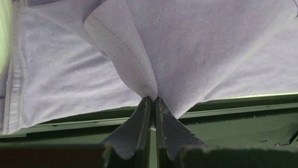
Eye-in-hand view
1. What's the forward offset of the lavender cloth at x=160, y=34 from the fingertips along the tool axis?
71 millimetres
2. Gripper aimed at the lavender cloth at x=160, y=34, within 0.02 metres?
yes
